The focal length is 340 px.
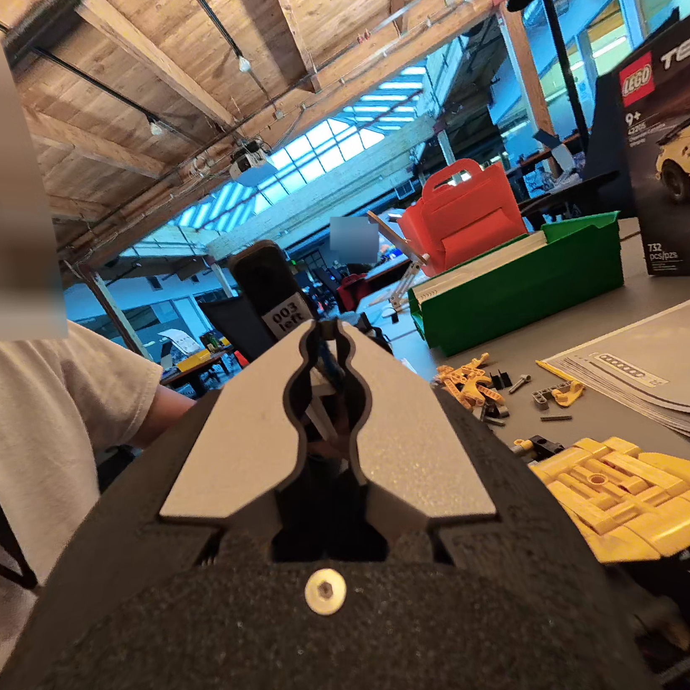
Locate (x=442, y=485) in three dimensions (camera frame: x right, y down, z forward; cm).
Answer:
(2.0, 2.9, 6.9)

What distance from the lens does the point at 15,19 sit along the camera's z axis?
2.398 m

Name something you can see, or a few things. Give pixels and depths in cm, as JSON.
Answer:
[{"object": "yellow assembly", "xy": [621, 497], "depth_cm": 14.0}, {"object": "green bin", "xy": [517, 288], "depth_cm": 50.2}]

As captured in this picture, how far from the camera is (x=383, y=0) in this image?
4.258 meters

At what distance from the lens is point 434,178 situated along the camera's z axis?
40.17 inches

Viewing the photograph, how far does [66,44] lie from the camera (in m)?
2.781

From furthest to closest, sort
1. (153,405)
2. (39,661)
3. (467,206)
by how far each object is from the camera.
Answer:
1. (467,206)
2. (153,405)
3. (39,661)

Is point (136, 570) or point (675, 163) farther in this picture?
point (675, 163)

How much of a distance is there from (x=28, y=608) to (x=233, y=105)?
18.813ft

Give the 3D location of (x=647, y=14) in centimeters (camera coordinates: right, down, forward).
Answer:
(355.8, -389.5, 435.9)

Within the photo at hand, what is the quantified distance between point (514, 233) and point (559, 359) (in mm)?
768

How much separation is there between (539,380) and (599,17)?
705.9cm

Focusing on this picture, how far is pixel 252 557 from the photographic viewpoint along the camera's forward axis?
5.4 centimetres

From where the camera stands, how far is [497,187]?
3.319ft

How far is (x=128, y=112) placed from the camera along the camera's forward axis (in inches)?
150.46

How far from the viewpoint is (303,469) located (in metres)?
0.073

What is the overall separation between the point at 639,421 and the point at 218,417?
0.309 metres

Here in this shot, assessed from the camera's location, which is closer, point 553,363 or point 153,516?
point 153,516
